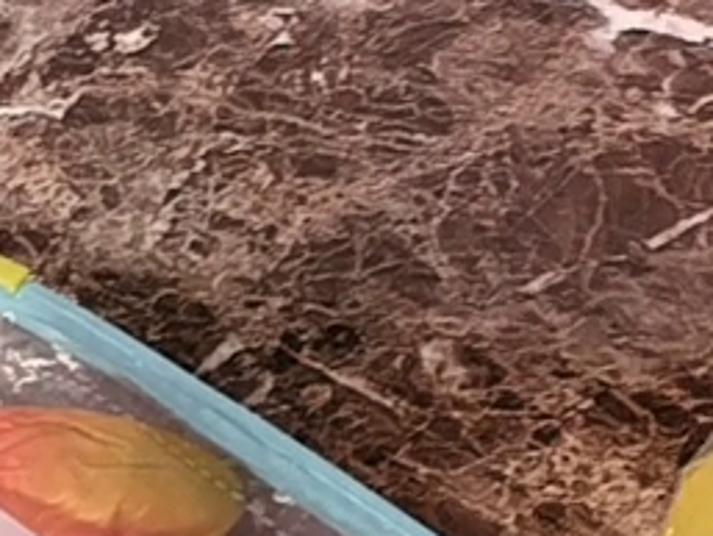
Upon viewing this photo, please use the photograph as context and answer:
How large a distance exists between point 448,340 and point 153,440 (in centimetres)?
8.8

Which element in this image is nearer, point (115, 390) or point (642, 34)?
point (115, 390)

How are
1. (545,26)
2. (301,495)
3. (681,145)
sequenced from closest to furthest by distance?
1. (301,495)
2. (681,145)
3. (545,26)

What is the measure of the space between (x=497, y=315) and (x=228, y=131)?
0.108m

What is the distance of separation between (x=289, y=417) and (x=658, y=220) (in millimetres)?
122

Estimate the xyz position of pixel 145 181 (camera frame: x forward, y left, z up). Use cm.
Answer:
(30.8, 6.9, 2.9)

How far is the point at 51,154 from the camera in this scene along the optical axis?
32.0 centimetres

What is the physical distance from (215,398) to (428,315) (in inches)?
2.61

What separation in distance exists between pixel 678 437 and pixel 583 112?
103 mm

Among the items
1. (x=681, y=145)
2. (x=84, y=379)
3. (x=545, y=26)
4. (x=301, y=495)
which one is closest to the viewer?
(x=301, y=495)

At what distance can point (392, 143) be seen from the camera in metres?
0.297

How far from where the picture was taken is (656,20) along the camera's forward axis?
0.298 meters

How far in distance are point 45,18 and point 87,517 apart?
21.4cm

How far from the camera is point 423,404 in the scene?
10.38 inches

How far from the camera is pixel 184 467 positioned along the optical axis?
0.229m

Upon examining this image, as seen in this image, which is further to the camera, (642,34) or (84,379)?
(642,34)

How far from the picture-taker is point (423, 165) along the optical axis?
0.292 meters

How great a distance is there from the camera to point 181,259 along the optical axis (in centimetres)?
29.4

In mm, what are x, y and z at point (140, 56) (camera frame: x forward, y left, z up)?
(329, 76, 76)

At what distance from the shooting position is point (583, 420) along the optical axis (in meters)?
0.254

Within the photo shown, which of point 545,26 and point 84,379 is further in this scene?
point 545,26

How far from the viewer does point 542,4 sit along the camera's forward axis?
307 mm

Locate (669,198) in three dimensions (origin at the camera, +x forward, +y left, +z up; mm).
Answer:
(274, -94, 21)
